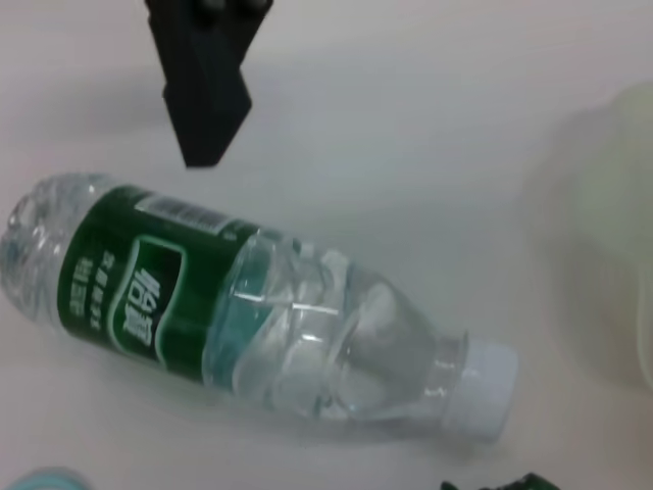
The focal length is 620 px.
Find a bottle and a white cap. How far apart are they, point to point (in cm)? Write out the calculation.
Bottle: pixel (255, 313), depth: about 19.7 cm
White cap: pixel (482, 397), depth: about 19.9 cm
Difference in the image plane: about 7.7 cm
Depth difference = 19.9 - 19.7 = 0.2 cm
Total distance = sqrt(difference in the image plane^2 + depth difference^2) = sqrt(7.7^2 + 0.2^2) = 7.7 cm
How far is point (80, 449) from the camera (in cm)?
21.8
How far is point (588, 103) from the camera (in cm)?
34.5
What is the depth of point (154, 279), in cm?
19.7
